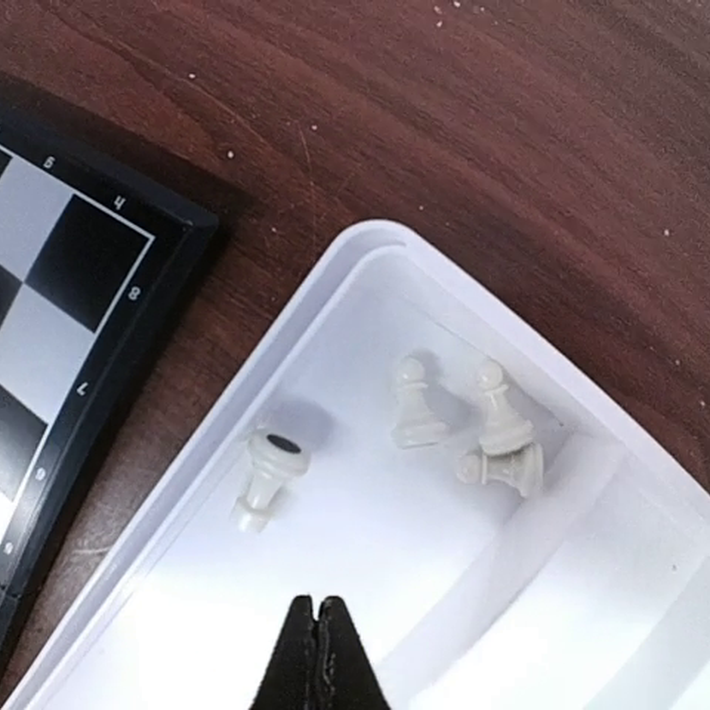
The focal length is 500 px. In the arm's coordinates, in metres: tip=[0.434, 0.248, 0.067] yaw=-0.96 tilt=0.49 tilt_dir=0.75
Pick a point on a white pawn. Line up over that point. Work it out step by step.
White pawn: at (417, 428)
Where the gripper would land: (329, 546)
Offset right in the image ~ 0.026 m
Offset up in the image ~ 0.035 m
Image right, in the arm's axes = (cos(yaw), sin(yaw)) = (cos(-0.96), sin(-0.96)) = (0.574, -0.819)
Image up, in the arm's axes = (-sin(yaw), cos(yaw)) = (0.819, 0.574)
Move = offset right * image right + offset up * image up = 0.026 * (0.574, -0.819) + 0.035 * (0.819, 0.574) = (0.044, -0.001) m
New position = tip + move = (0.434, 0.248) + (0.044, -0.001) = (0.478, 0.247) m
Distance to move = sqrt(0.044**2 + (-0.001)**2) = 0.044 m
Lined up to begin with (within 0.02 m)? 0.044 >= 0.02, so no
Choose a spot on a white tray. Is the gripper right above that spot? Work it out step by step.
White tray: at (613, 590)
Where the gripper would land: (329, 546)
Offset right in the image ~ 0.095 m
Offset up in the image ~ -0.024 m
Image right, in the arm's axes = (cos(yaw), sin(yaw)) = (cos(-0.96), sin(-0.96)) = (0.574, -0.819)
Image up, in the arm's axes = (-sin(yaw), cos(yaw)) = (0.819, 0.574)
Move = offset right * image right + offset up * image up = 0.095 * (0.574, -0.819) + (-0.024) * (0.819, 0.574) = (0.035, -0.092) m
New position = tip + move = (0.434, 0.248) + (0.035, -0.092) = (0.469, 0.156) m
Distance to move = sqrt(0.035**2 + (-0.092)**2) = 0.098 m
Lined up (within 0.02 m)? 0.098 >= 0.02, so no
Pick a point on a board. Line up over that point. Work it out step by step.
Board: at (11, 266)
Where the gripper would land: (329, 546)
Offset right in the image ~ -0.098 m
Offset up in the image ~ 0.085 m
Image right, in the arm's axes = (cos(yaw), sin(yaw)) = (cos(-0.96), sin(-0.96)) = (0.574, -0.819)
Image up, in the arm's axes = (-sin(yaw), cos(yaw)) = (0.819, 0.574)
Move = offset right * image right + offset up * image up = -0.098 * (0.574, -0.819) + 0.085 * (0.819, 0.574) = (0.013, 0.129) m
New position = tip + move = (0.434, 0.248) + (0.013, 0.129) = (0.447, 0.377) m
Distance to move = sqrt(0.013**2 + 0.129**2) = 0.130 m
Lined up to begin with (within 0.02 m)? 0.130 >= 0.02, so no
